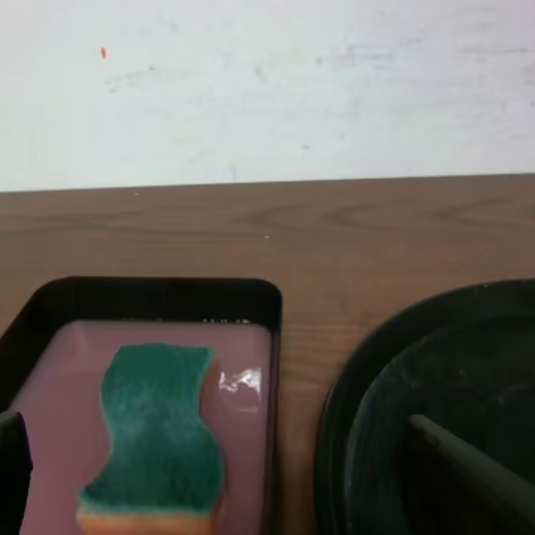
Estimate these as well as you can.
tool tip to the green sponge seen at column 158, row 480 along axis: 3.8 in
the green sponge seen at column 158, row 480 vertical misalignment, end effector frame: 5.0 in down
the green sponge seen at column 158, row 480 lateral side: left
